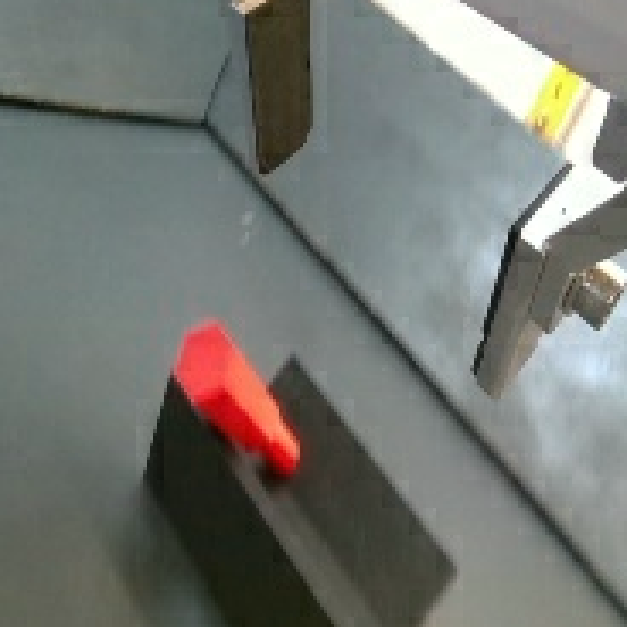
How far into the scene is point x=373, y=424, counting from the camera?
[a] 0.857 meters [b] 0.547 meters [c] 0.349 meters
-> [c]
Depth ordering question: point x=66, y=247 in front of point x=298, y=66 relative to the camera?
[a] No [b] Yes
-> [a]
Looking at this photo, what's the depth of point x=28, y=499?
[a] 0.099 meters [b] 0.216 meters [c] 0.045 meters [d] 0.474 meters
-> [b]
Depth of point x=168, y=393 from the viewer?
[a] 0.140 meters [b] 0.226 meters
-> [b]
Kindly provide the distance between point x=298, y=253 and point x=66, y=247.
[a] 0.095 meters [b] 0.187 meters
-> [b]
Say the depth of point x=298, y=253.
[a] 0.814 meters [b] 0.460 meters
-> [b]
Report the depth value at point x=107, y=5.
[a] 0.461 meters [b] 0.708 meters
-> [a]
